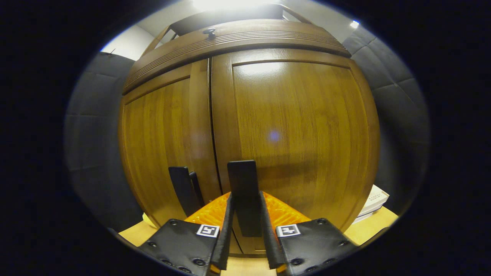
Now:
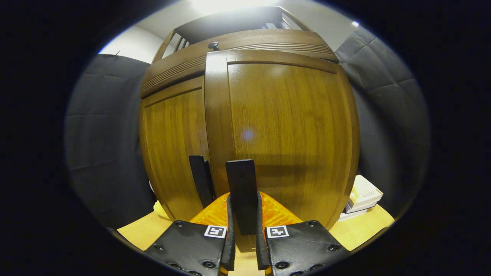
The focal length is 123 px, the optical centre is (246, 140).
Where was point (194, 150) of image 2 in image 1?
[177, 155]
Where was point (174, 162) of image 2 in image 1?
[154, 171]
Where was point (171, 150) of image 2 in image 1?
[150, 156]
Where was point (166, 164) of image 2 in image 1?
[146, 173]
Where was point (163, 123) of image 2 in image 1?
[142, 122]
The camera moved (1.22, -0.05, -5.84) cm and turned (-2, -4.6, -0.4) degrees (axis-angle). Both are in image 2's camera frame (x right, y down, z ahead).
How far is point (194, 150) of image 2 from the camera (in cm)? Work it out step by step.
In image 1: (177, 155)
Lens distortion: too large to triangulate
Depth ≈ 23.4 cm
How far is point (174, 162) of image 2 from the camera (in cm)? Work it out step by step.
In image 1: (154, 171)
Lens distortion: too large to triangulate
Depth ≈ 25.0 cm
